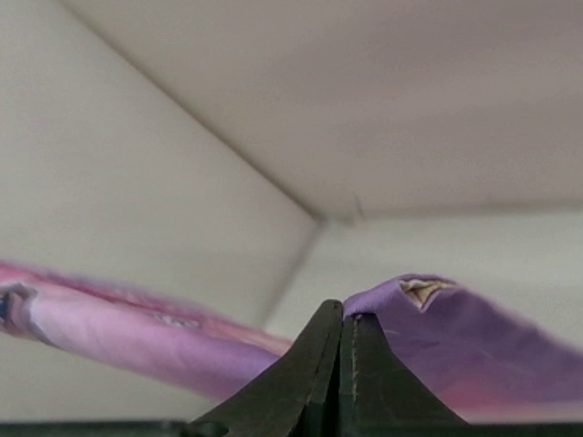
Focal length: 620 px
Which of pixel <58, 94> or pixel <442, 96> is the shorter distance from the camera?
Pixel <442, 96>

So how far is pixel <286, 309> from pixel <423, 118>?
Around 0.394 metres

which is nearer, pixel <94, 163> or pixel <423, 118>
Pixel <423, 118>

